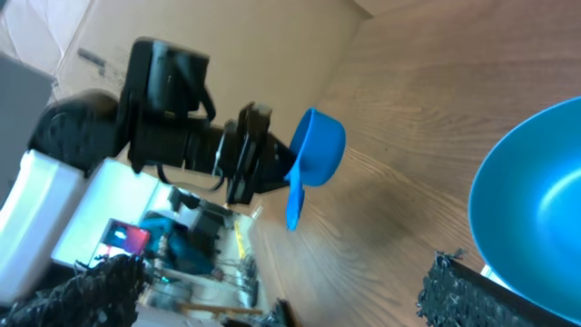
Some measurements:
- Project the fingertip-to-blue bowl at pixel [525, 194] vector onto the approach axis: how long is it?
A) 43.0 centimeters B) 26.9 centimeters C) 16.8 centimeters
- C
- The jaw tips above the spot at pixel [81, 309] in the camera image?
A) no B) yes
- B
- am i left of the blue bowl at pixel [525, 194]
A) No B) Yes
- B
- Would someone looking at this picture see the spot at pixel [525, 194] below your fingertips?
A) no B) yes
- A
